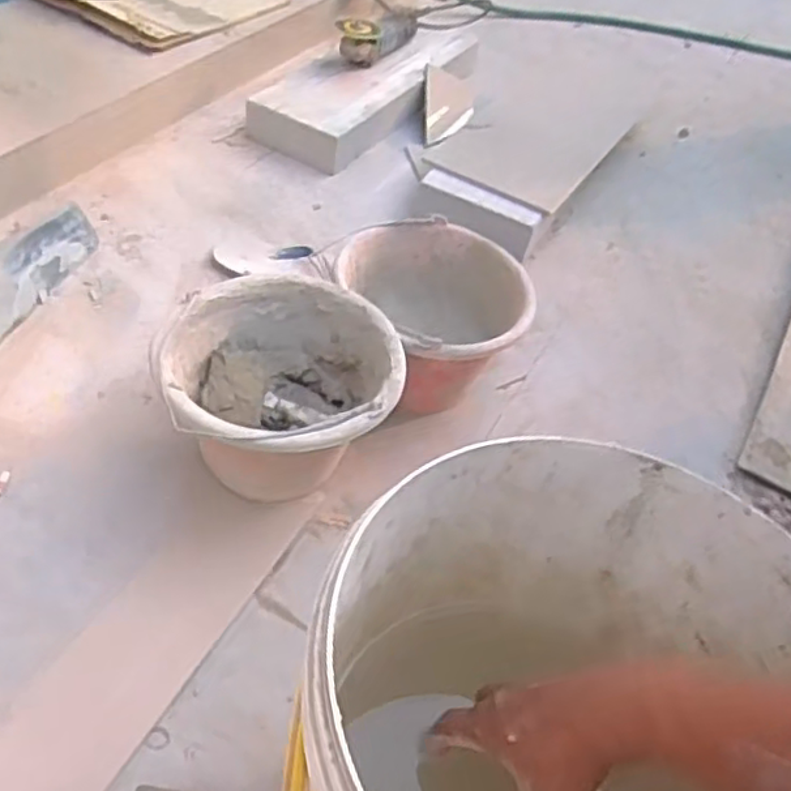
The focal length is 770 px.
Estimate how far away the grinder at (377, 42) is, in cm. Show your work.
Endpoints: (338, 44), (416, 32)
Real size ≈ 14.8 cm
Apparent size = √((416 − 338)² + (44 − 32)²) = 79 px
Distance from the camera = focal length × real size ÷ apparent size = 770 × 14.8 ÷ 79 = 144.3 cm
